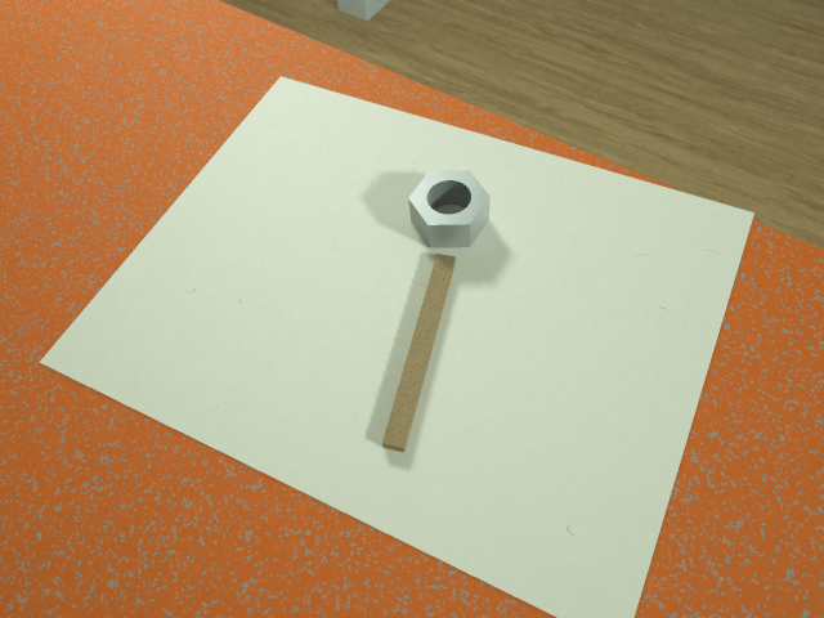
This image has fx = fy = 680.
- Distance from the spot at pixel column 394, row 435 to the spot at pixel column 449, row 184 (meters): 0.15 meters
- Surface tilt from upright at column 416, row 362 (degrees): 90 degrees
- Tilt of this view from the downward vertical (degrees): 32 degrees
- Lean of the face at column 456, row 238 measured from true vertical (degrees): 0 degrees
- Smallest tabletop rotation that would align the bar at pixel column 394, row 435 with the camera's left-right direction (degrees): 76 degrees
